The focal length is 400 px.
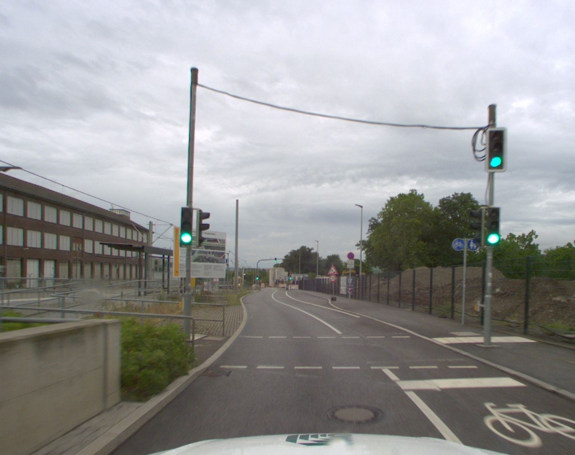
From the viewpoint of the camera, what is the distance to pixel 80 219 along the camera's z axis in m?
79.9

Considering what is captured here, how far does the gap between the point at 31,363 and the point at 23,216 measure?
7087 cm

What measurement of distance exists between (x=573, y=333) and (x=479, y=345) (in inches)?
102

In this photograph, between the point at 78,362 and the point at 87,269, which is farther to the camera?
the point at 87,269

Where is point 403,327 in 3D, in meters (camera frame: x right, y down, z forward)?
(3.71, 3.11, 12.21)

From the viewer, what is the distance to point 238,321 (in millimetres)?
15353

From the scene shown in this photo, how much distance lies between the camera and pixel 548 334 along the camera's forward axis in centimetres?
979

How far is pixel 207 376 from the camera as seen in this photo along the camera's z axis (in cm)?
632

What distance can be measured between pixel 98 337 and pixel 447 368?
5.38m

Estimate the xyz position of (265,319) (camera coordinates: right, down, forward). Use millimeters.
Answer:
(-853, 3791, 16501)

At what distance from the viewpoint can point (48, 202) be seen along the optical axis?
2773 inches

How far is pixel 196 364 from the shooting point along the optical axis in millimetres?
7088

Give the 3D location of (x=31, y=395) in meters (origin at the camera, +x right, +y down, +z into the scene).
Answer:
(-2.13, 1.39, 3.38)

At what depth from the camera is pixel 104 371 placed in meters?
4.53

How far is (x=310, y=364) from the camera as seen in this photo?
7.25 m

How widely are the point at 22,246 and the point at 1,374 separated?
70.7 meters

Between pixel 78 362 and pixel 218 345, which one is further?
pixel 218 345

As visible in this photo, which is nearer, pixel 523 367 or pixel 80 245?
pixel 523 367

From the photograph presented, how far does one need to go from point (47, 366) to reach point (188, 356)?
306 centimetres

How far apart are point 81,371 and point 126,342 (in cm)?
120

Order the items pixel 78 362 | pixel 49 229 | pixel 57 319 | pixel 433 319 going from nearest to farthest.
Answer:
1. pixel 78 362
2. pixel 57 319
3. pixel 433 319
4. pixel 49 229

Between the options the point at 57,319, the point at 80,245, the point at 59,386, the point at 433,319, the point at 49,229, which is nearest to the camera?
the point at 59,386

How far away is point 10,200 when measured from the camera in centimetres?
6172
